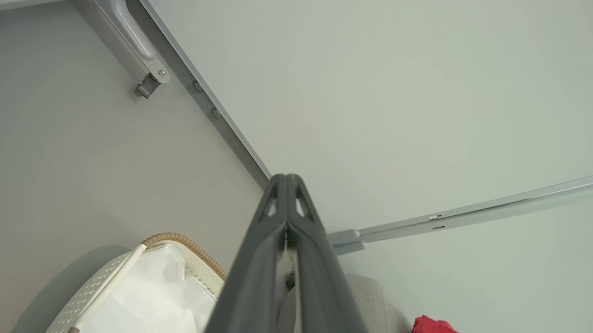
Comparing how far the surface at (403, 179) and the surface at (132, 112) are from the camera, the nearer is the surface at (132, 112).
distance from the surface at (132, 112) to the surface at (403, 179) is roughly 72 cm
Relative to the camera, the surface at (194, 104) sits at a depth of 74 cm.
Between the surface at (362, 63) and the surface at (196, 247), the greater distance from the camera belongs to the surface at (362, 63).
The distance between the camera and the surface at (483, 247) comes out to 89 cm.
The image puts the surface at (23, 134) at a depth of 37 cm.
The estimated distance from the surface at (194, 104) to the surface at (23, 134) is 42 cm.
